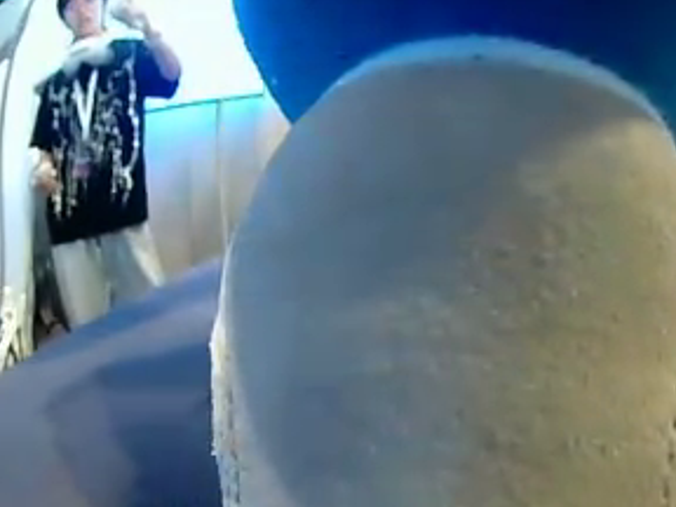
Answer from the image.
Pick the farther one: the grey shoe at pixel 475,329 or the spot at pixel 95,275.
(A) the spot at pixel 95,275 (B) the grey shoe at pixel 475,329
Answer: A
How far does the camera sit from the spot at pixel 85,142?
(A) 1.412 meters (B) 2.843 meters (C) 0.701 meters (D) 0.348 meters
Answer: A
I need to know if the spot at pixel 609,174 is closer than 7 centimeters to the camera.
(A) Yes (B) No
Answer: A
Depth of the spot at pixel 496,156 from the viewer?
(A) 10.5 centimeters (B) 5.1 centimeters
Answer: B
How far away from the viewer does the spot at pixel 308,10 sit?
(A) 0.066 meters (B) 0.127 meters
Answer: A
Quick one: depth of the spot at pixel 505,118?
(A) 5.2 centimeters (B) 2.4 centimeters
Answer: A
